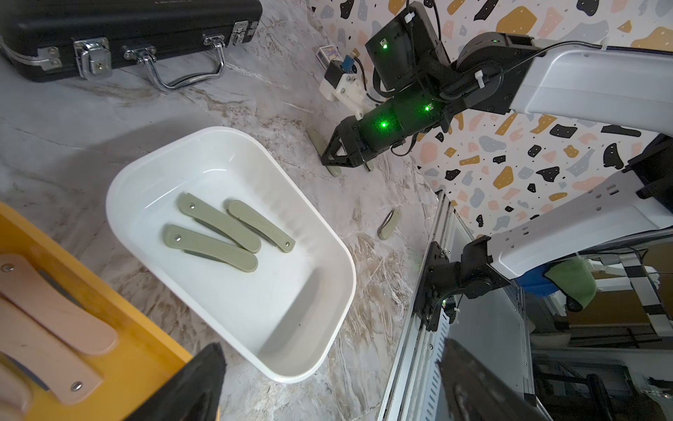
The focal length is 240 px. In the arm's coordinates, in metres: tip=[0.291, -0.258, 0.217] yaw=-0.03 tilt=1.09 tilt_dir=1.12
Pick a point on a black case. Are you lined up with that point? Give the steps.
Black case: at (127, 32)
Spot straight below the gripper: (210, 350)
Error right in the picture ≈ -0.147 m
Error up in the picture ≈ 0.263 m
Picture right, in the arm's axes = (cos(yaw), sin(yaw)) = (cos(-0.03), sin(-0.03)) = (1.000, -0.030)
Picture up, in the arm's axes = (-sin(yaw), cos(yaw)) = (0.030, 1.000)
Move = error right × picture right + error up × picture up = -0.147 × (1.000, -0.030) + 0.263 × (0.030, 1.000) = (-0.139, 0.267) m
New position = tip + move = (0.291, -0.258) + (-0.139, 0.267) = (0.152, 0.009) m
Distance to move = √((-0.139)² + 0.267²) = 0.301 m
Lined up (within 0.02 m)? 0.301 ≥ 0.02, so no
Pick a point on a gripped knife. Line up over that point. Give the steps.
Gripped knife: at (315, 140)
Spot straight below the gripper: (210, 350)
Error right in the picture ≈ 0.109 m
Error up in the picture ≈ 0.318 m
Picture right, in the arm's axes = (cos(yaw), sin(yaw)) = (cos(-0.03), sin(-0.03)) = (1.000, -0.030)
Picture up, in the arm's axes = (-sin(yaw), cos(yaw)) = (0.030, 1.000)
Move = error right × picture right + error up × picture up = 0.109 × (1.000, -0.030) + 0.318 × (0.030, 1.000) = (0.119, 0.315) m
New position = tip + move = (0.291, -0.258) + (0.119, 0.315) = (0.410, 0.057) m
Distance to move = √(0.119² + 0.315²) = 0.337 m
Lined up before moving (within 0.02 m)? 0.337 ≥ 0.02, so no
